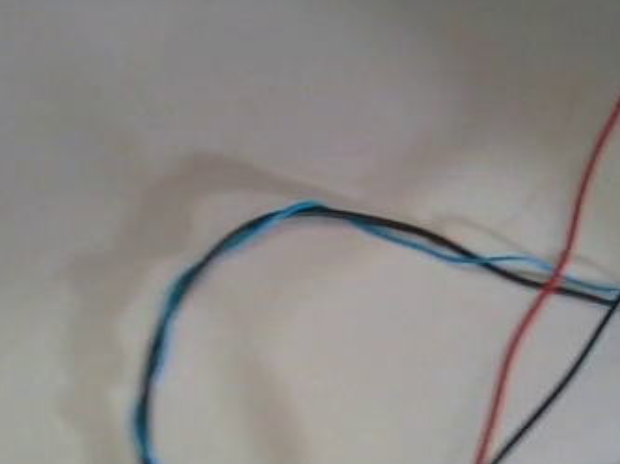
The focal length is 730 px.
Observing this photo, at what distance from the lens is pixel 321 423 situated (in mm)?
252

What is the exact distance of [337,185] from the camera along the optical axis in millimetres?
274

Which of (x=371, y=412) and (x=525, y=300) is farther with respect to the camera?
(x=525, y=300)

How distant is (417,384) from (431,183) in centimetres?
7.9

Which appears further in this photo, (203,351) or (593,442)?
(593,442)

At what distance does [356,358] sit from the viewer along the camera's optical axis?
262mm

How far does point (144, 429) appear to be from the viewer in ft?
0.759

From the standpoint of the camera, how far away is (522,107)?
314 mm

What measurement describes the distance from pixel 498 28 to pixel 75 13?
17.4 cm

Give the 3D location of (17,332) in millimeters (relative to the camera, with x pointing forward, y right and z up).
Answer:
(226, -87, -30)

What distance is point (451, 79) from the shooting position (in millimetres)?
303

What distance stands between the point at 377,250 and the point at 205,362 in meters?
0.076

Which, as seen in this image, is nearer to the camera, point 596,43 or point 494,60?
point 494,60

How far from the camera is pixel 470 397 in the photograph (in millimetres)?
274

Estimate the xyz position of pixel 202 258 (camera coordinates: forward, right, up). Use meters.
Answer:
(0.250, -0.036, -0.009)

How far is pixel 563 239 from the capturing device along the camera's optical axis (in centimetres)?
30.6

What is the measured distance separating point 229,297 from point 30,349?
63mm
